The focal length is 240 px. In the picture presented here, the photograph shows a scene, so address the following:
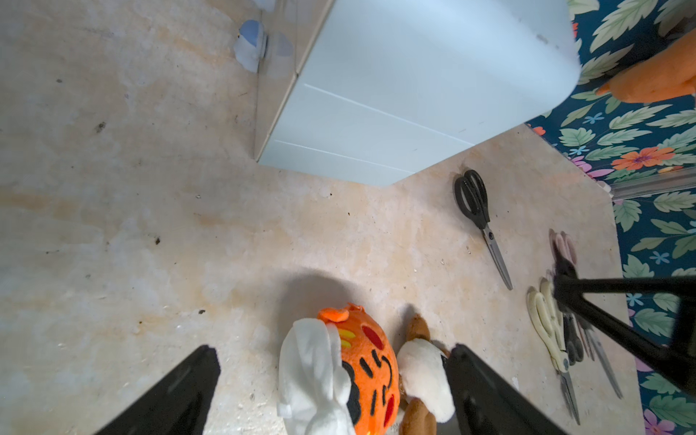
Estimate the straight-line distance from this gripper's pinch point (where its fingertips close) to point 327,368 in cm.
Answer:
6.1

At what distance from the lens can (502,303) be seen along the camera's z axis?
1.093ft

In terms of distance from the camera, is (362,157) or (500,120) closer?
(500,120)

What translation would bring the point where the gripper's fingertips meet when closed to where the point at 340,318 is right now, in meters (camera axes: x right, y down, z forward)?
(0.003, 0.019, 0.085)

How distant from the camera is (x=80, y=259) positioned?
0.148m

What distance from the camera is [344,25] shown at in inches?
3.32

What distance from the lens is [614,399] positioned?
444mm

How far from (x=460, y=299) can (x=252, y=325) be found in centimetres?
24.3

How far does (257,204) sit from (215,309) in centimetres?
8.0

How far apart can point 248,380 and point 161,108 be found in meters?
0.200

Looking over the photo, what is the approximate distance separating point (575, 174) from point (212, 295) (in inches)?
28.34

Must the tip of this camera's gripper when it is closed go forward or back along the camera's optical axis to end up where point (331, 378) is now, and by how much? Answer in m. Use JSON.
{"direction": "forward", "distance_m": 0.048}

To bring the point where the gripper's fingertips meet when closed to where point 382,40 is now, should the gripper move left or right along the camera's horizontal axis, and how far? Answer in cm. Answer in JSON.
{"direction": "right", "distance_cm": 1.7}

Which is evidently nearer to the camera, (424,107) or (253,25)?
(424,107)

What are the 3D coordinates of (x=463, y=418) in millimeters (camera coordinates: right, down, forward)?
(45, 66, 86)

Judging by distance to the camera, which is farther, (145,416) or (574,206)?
(574,206)

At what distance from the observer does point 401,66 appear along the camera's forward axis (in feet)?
0.332

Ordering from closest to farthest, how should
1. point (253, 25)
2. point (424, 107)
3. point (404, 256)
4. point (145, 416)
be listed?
point (145, 416) < point (424, 107) < point (253, 25) < point (404, 256)

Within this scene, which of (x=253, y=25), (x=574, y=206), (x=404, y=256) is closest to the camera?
(x=253, y=25)

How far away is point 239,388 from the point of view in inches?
6.85

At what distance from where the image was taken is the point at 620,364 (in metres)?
0.479

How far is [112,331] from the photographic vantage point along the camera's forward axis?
0.149 meters

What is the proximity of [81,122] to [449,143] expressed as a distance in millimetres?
243

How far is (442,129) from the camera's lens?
5.77 inches

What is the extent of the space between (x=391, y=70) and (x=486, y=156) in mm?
348

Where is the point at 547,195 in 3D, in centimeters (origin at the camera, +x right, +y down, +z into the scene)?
(39.1, -4.1, 44.9)

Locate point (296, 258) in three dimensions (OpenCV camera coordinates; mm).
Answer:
(-35, 32, 210)
